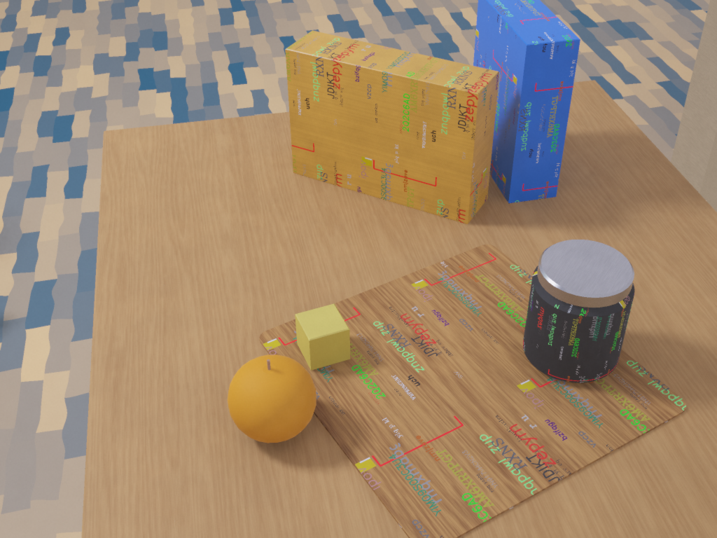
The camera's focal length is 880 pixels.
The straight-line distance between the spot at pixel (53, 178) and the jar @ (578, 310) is 2.110 meters.
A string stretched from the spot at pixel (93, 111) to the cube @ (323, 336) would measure 2.298 meters.
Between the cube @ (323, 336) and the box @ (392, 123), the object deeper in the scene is the box.
